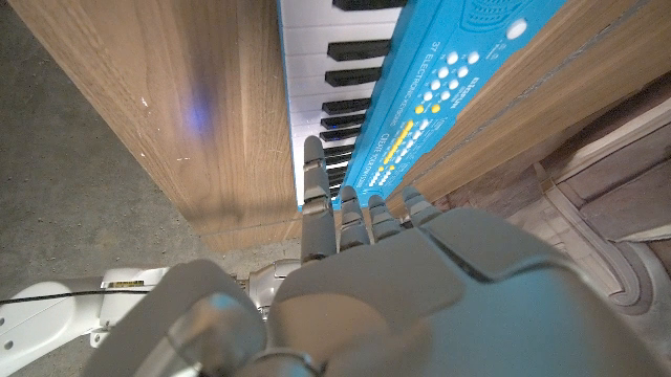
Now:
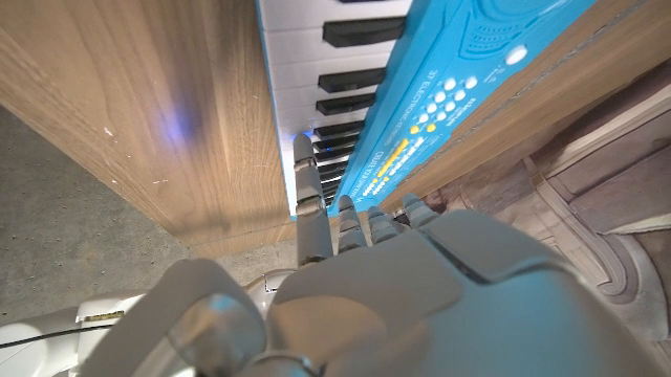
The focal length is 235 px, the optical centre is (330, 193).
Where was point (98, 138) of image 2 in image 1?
[134, 108]
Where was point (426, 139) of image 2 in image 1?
[431, 122]
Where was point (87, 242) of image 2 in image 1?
[105, 229]
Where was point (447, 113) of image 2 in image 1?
[451, 92]
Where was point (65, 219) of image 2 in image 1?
[86, 206]
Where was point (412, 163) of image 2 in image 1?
[418, 151]
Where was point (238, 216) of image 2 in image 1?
[250, 205]
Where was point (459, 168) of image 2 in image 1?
[468, 172]
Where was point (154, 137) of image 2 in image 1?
[183, 111]
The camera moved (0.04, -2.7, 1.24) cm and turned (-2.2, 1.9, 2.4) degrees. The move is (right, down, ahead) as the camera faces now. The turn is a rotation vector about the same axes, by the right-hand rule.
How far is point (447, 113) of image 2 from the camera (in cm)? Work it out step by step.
Match in image 1: (451, 92)
Lens distortion: small, but non-square pixels can throw off triangulation
Estimated depth: about 17.1 cm
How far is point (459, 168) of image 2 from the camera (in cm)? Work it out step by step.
Match in image 1: (468, 172)
Lens distortion: small
Corrected for the turn = (468, 172) rotated by (2.2, -1.9, -2.4) degrees = (457, 158)
Disparity in y = 158 - 168 = -10 px
Pixels from centre = 158 - 193 = -35 px
Depth = (focal length * move down - pixels from centre * move ahead) / disparity = (235 * (-2.7) - (-35) * 1.24) / (-10) = (-634.5 - (-43.4)) / (-10) = -591.1 / (-10) = 59.1 cm
